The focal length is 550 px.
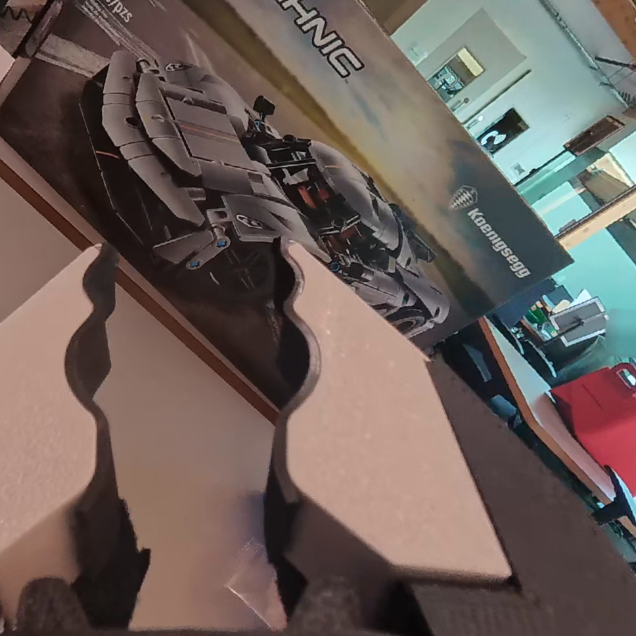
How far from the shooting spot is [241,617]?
336 millimetres

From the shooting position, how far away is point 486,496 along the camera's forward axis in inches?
3.09

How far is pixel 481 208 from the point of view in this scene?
42.4 centimetres

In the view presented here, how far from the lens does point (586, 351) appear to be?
4495 mm

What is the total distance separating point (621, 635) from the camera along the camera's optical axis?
0.219ft

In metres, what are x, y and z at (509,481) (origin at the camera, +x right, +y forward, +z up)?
(0.024, 0.081, -0.021)

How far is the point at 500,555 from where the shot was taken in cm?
7.1

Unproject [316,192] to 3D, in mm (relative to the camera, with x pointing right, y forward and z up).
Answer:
(-6, 416, 95)

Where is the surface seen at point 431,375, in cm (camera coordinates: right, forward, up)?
(1.7, 9.7, -0.9)

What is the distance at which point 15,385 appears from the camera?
0.078 m

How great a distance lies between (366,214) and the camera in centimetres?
42.4

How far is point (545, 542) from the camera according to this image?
74 mm
